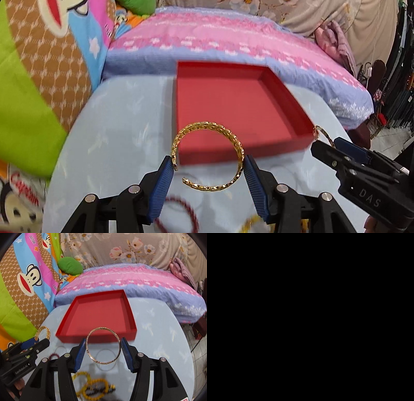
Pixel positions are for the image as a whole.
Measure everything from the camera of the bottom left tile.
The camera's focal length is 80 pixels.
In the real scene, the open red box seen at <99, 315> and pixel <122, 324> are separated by 101 millimetres, point to point.
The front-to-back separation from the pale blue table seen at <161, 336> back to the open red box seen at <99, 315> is 117 millimetres.
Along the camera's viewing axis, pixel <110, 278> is 537 millimetres out.
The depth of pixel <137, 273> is 582 millimetres.
